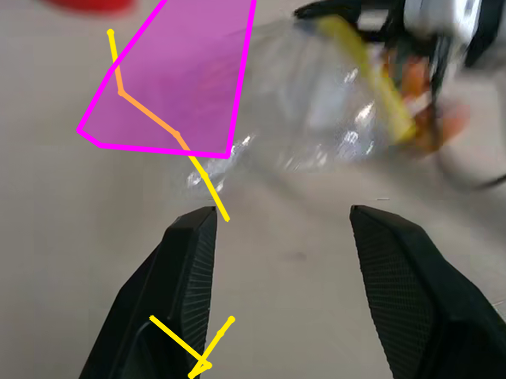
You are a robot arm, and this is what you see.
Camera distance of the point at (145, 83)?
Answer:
30.9 centimetres
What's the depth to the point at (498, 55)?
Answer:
22.6 centimetres
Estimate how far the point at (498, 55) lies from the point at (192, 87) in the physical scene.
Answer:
23.9 centimetres
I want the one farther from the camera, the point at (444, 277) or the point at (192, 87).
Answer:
the point at (192, 87)
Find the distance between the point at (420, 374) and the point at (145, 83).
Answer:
30.7 centimetres
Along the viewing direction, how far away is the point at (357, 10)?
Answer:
24.0 centimetres
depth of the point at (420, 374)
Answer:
6.4 centimetres
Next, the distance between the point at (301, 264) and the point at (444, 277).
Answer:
16.0 centimetres
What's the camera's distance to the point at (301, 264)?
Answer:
22.0 centimetres
